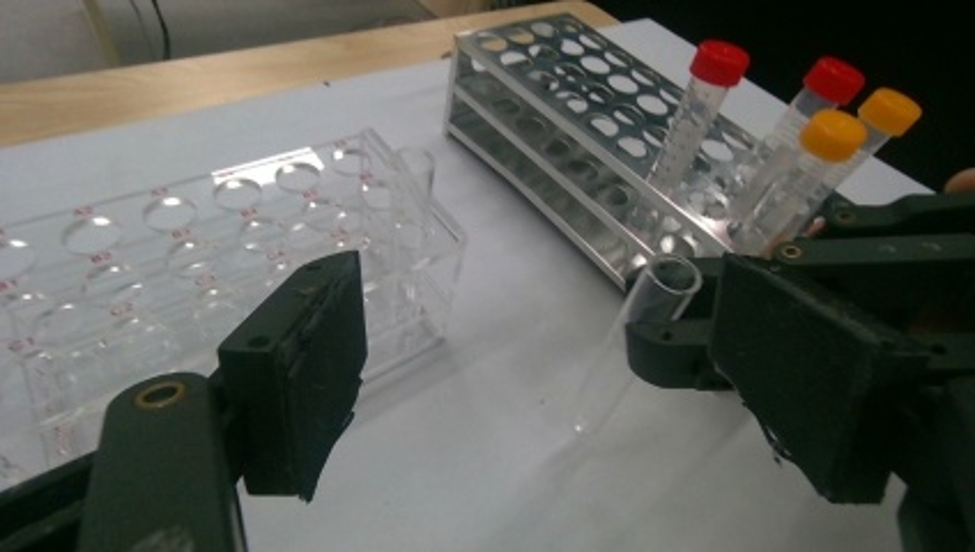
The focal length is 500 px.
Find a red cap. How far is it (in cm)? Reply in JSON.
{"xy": [718, 63], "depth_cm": 19.9}
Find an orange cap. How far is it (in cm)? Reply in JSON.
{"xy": [833, 132], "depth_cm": 19.3}
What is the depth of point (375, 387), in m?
0.228
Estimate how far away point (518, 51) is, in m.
0.303
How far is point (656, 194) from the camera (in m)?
0.239
